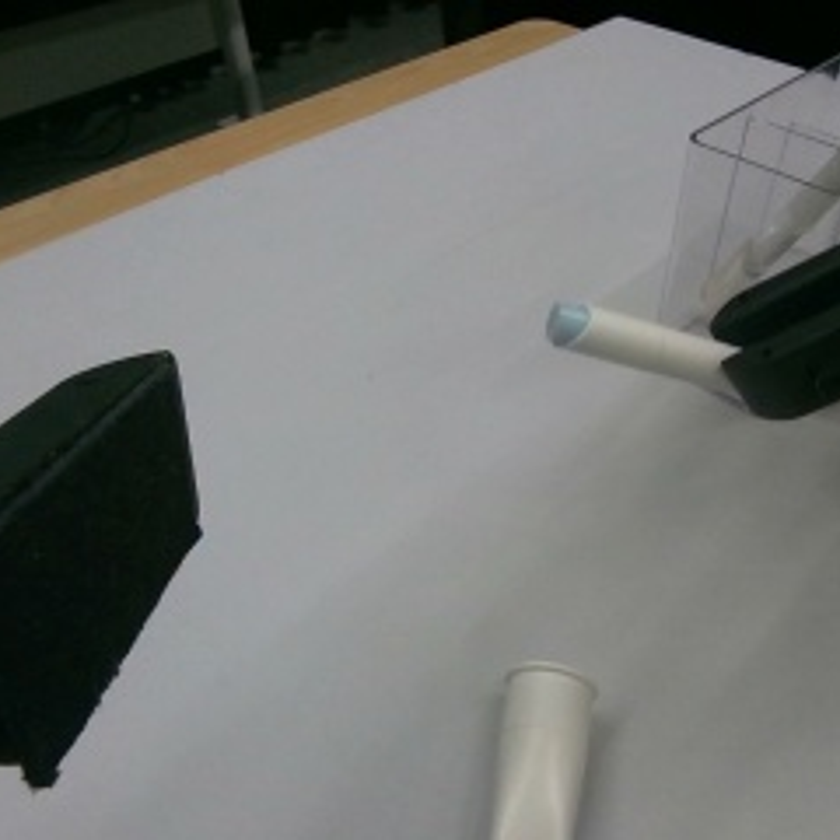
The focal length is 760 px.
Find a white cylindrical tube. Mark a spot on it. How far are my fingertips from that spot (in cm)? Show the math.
Where the fingertips would meet: at (547, 433), depth ≈ 11.2 cm
White cylindrical tube: at (547, 691), depth ≈ 20.9 cm
Ahead = object depth − fingertip depth = 20.9 − 11.2 = 9.7 cm
Right of the fingertips ≈ 0.9 cm
Down from the fingertips ≈ 7.3 cm
Straight-line distance = √(ahead² + right² + down²) = √(9.7² + 0.9² + 7.3²) = 12.2 cm
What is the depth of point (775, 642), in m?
0.243
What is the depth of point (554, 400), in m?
0.324
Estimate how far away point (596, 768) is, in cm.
21.6
